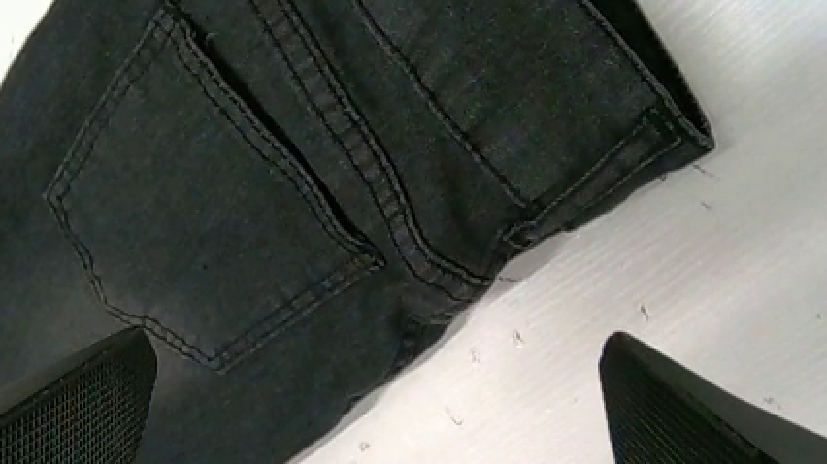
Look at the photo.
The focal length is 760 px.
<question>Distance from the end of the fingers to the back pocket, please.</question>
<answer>The gap from the gripper tips to the back pocket is around 153 mm.</answer>
